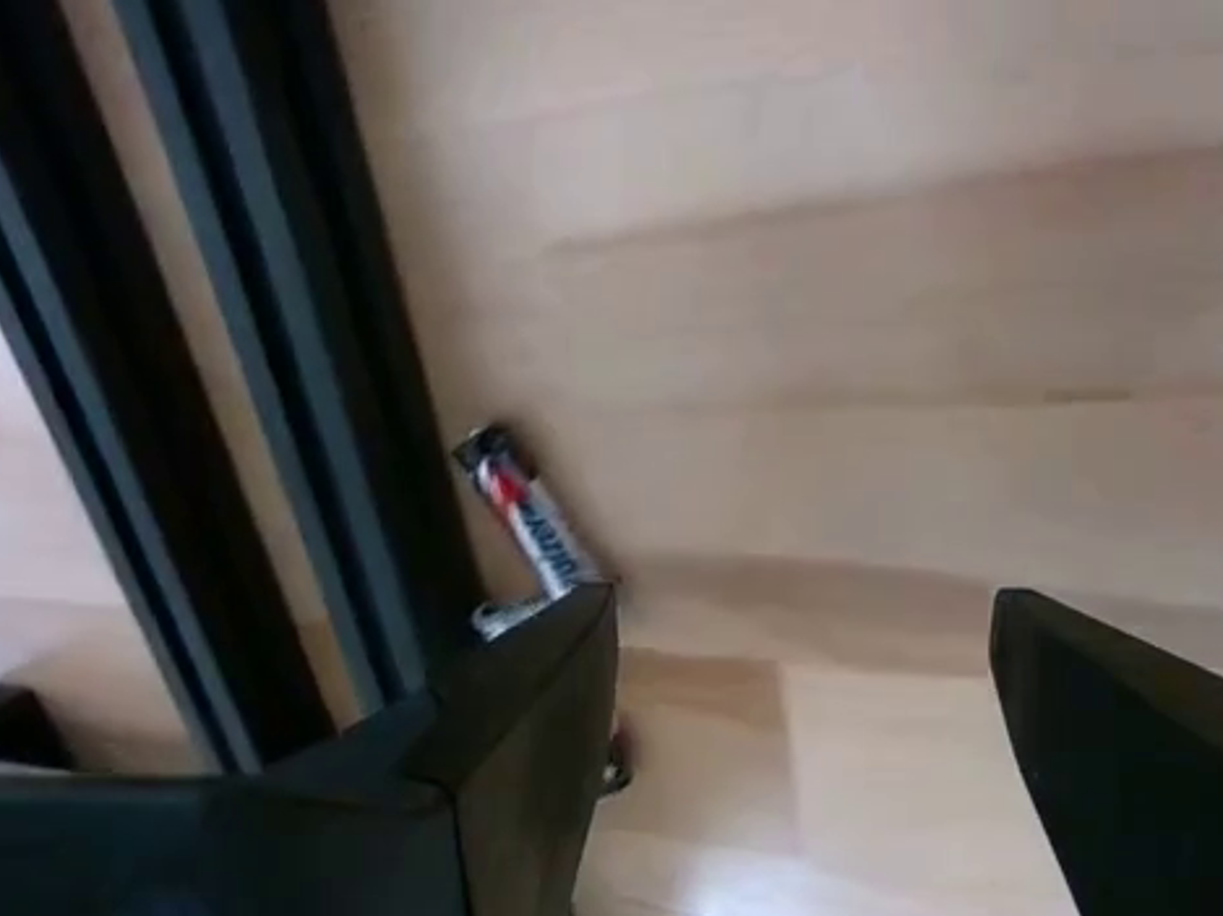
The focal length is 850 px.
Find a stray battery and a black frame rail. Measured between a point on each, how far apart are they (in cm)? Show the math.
Stray battery: at (525, 531), depth ≈ 15.3 cm
Black frame rail: at (280, 340), depth ≈ 14.0 cm
Gap in the image plane ≈ 5.0 cm
Depth gap = 15.3 - 14.0 = 1.3 cm
Distance = √(gap in the image plane² + depth gap²) = √(5.0² + 1.3²) = 5.2 cm
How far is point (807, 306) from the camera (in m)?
0.125
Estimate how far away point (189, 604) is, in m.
0.176
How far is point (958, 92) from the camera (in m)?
0.107
